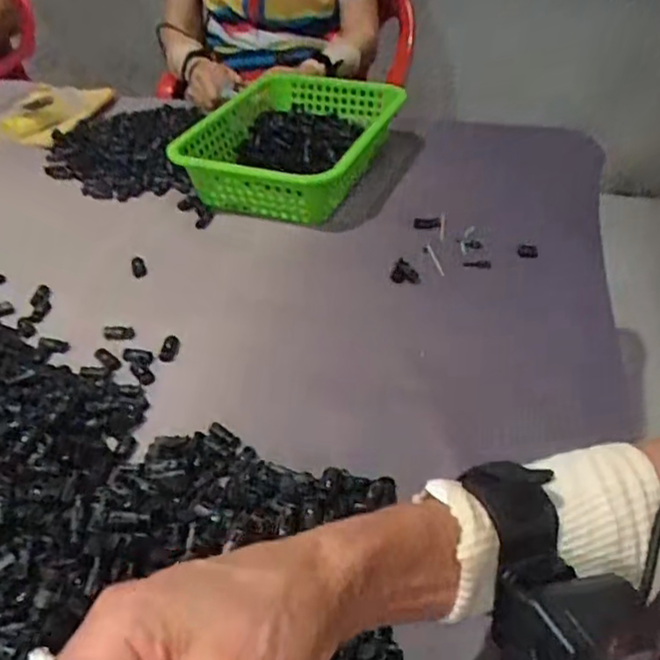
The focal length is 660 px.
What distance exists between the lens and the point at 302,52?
3.693 ft

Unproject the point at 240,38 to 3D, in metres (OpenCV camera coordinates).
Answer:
(-0.162, -0.525, 1.177)

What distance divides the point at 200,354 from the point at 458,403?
705mm

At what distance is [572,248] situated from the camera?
4.598 feet

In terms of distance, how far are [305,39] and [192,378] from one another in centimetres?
65.9

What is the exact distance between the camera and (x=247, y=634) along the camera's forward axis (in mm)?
201

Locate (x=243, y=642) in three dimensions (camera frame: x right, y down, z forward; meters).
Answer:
(-0.026, 0.095, 0.199)

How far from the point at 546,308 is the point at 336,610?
4.146 ft

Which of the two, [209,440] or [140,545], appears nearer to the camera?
[140,545]

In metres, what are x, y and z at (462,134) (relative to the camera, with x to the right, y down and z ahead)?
(0.198, -0.291, 0.975)

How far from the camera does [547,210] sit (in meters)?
1.397

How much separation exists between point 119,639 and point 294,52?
1.113 meters

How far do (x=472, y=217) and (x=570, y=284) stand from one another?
1.323ft

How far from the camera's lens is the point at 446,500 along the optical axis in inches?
11.15

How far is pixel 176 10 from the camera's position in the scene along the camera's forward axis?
1.114 meters

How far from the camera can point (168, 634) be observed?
0.657 ft

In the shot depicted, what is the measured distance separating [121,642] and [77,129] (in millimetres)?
925

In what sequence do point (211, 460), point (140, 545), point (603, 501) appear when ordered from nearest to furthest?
point (603, 501) → point (140, 545) → point (211, 460)

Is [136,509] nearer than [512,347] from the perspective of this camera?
Yes

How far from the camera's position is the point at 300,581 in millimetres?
220

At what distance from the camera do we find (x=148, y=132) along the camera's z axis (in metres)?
0.898

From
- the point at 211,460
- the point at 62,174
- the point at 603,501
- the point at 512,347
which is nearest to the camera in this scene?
the point at 603,501

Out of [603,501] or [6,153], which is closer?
[603,501]
